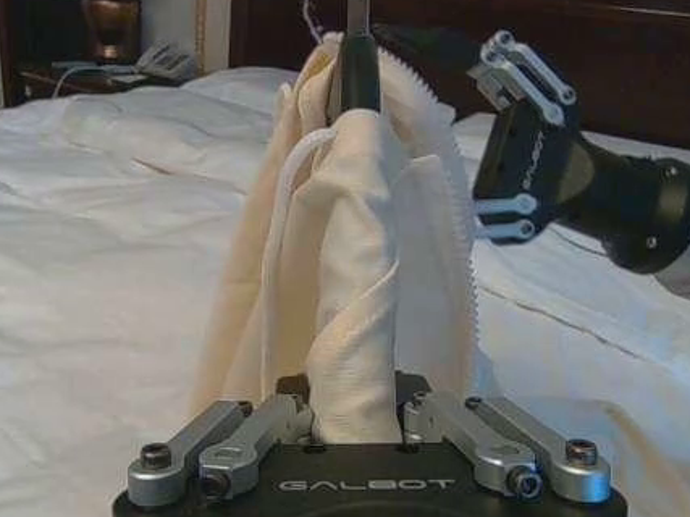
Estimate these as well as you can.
Which sits in front relative to the camera, the surface at (71, 249) or the surface at (676, 425)?
A) the surface at (71, 249) B) the surface at (676, 425)
Answer: B
distance from camera to the surface at (511, 186)?
A) 350 mm B) 200 mm
Answer: A
Which of the surface at (479, 25) or the surface at (149, 425) is the shorter distance from the camera?
A) the surface at (149, 425) B) the surface at (479, 25)
Answer: A
For this image, determine the depth of the surface at (189, 63).
A) 509 mm B) 854 mm C) 1433 mm D) 2403 mm
Answer: D
How far is the surface at (86, 388) located from the surface at (479, 25)?
A) 825 mm B) 1645 mm C) 208 mm D) 414 mm
Answer: B
Depth of the surface at (86, 388) from the viewer?
A) 608 mm B) 1238 mm
Answer: A
